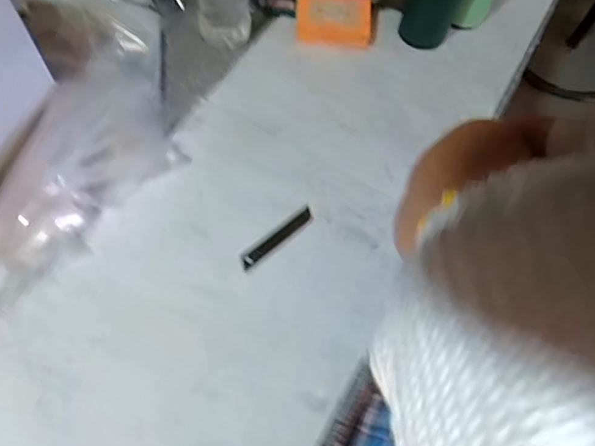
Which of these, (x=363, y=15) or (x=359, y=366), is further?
(x=363, y=15)

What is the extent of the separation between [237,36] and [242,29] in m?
0.012

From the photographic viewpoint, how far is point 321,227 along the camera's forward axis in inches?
21.00

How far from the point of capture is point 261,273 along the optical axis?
49.6cm

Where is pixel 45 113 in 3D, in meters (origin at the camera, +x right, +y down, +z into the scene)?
(-0.270, -0.116, 0.532)

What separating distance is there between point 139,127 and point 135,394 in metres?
0.289

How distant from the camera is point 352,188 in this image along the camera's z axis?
0.563 m

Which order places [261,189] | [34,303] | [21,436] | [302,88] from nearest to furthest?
[21,436]
[34,303]
[261,189]
[302,88]

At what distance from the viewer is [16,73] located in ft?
1.675

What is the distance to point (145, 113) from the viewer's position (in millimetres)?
572

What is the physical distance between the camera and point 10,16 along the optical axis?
0.492 meters

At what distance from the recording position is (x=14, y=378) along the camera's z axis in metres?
0.420

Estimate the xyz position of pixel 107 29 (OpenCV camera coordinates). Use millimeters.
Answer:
(-242, -246, 640)

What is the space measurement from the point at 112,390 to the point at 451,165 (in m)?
0.338

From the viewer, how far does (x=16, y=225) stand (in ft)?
1.518

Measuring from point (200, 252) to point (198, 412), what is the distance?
153 mm

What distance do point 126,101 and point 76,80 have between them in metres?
0.062

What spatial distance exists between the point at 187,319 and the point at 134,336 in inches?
1.96

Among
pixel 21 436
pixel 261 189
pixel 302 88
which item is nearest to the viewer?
pixel 21 436

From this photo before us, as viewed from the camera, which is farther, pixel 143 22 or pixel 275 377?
pixel 143 22

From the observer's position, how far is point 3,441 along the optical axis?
0.397m

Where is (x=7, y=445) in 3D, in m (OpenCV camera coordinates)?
(-0.239, 0.183, 0.395)

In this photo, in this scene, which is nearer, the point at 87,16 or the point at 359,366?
the point at 359,366
